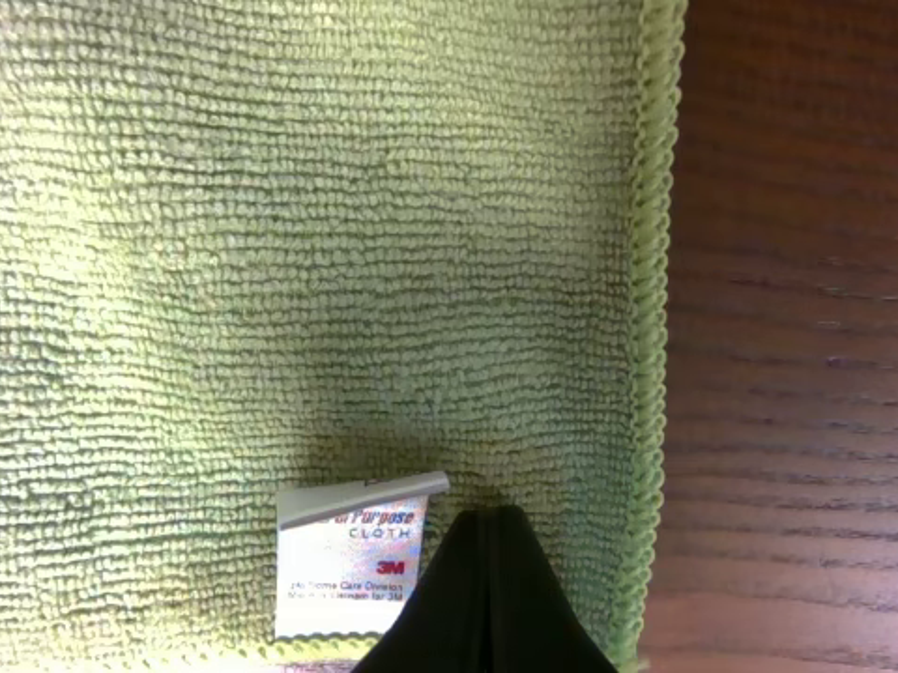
Input: What does the white tag measure across?
Output: 0.8 inches
Input: Find the depth of the white tag.
A: 0.8 inches
B: 1.7 inches
C: 3.4 inches
D: 0.4 inches
Output: C
